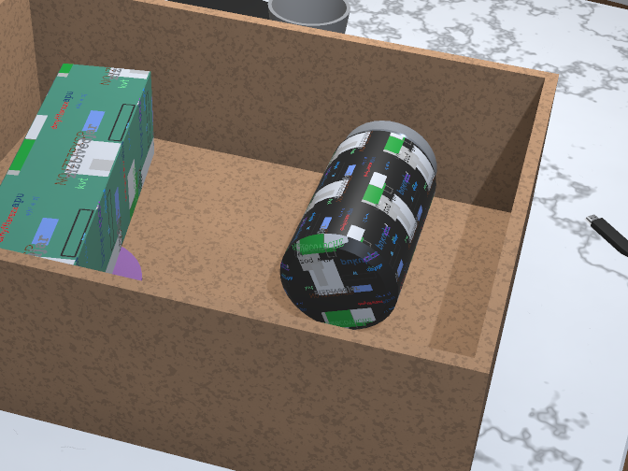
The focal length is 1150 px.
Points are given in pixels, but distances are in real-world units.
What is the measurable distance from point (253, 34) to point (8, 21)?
17.8 cm

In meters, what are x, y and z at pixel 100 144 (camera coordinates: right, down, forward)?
(-0.140, -0.060, 0.761)

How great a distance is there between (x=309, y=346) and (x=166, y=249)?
24.7 cm

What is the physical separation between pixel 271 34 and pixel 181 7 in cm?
6.9

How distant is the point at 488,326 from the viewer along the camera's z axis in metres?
0.583

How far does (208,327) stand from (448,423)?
131 mm

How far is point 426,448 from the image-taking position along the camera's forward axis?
60.0cm

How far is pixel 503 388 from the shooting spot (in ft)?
2.350

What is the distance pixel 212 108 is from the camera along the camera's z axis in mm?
873

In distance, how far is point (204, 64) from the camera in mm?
851

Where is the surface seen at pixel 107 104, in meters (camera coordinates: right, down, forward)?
(-0.143, -0.091, 0.800)

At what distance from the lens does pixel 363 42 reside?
804 millimetres

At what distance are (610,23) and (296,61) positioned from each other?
1.353ft

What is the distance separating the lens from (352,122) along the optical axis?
84.5cm

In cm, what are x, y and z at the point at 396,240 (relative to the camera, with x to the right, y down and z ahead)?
(5.2, 0.3, 72.1)

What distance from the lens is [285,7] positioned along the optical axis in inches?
37.67

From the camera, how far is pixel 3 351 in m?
0.649
